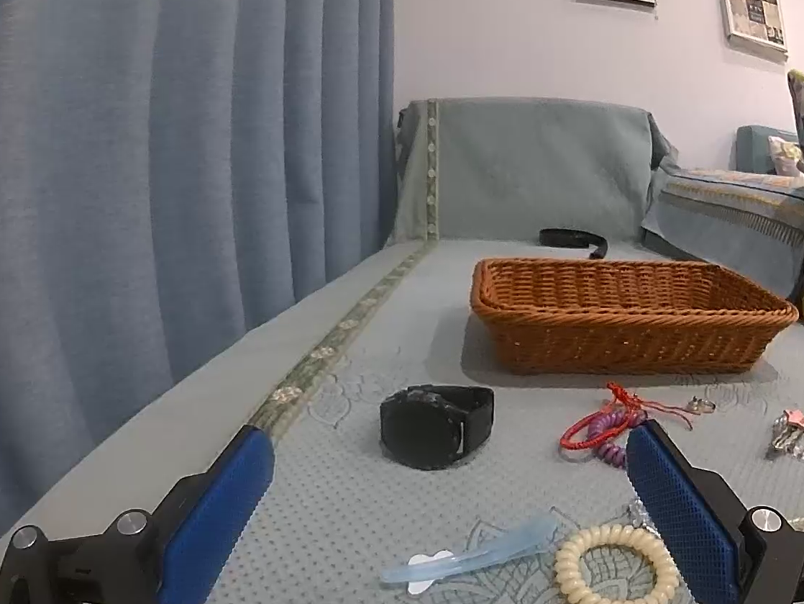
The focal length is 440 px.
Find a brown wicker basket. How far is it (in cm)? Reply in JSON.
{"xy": [628, 317], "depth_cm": 30.1}
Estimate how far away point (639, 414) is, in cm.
27.4
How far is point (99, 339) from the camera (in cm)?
35.7
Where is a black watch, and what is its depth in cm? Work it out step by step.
Position in the image: (428, 425)
Edges: (380, 427), (491, 427)
Size in the image = 491 - 380 = 111 px
True size ~ 6.5 cm
Depth = focal length * true size / size in the image = 440 * 6.5 / 111 = 25.8 cm
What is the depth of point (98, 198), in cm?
33.5
